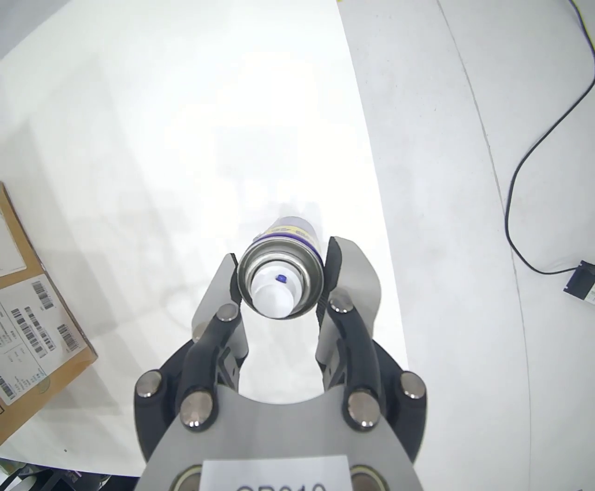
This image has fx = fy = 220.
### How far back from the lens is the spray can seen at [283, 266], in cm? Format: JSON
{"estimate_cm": 9.1}

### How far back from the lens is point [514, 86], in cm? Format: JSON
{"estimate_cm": 60.3}

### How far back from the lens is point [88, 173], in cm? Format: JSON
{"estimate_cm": 21.1}

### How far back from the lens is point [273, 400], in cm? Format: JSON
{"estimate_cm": 26.6}

